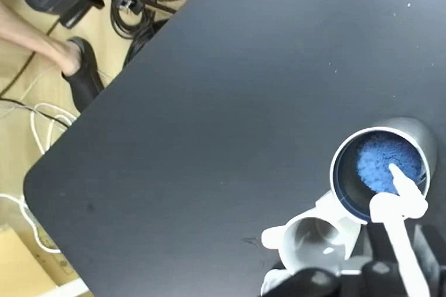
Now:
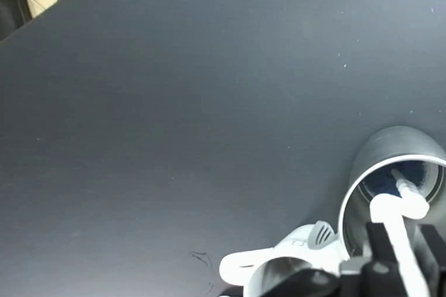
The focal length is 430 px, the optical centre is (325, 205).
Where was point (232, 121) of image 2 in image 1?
[257, 130]
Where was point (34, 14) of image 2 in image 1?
[105, 84]
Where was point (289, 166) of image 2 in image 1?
[305, 157]
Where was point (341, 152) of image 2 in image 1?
[343, 137]
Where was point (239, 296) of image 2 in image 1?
[283, 266]
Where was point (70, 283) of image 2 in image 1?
[158, 278]
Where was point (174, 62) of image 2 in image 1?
[209, 94]
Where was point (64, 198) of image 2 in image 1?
[146, 212]
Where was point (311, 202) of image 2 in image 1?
[327, 182]
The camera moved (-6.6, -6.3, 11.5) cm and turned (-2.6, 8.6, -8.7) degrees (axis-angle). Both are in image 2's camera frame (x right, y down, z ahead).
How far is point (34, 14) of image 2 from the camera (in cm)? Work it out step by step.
Match in image 1: (105, 84)
Lens distortion: small
Without the rotation = (105, 84) rotated by (2.6, -8.6, 8.7) degrees = (37, 9)
Shift in y = 9 - 14 = -5 px, too small to triangulate
Depth by eye ~ 131.4 cm
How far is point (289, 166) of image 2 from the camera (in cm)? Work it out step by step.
Match in image 1: (305, 157)
Lens distortion: small
Without the rotation = (305, 157) rotated by (2.6, -8.6, 8.7) degrees = (249, 129)
Shift in x = 249 - 289 = -40 px
Pixels from centre = 249 - 325 = -76 px
Depth = (focal length * move right - pixels from centre * move ahead) / shift = (430 * (-6.6) - (-76) * 11.5) / (-40) = (-2838 - (-874)) / (-40) = -1964 / (-40) = 49.1 cm
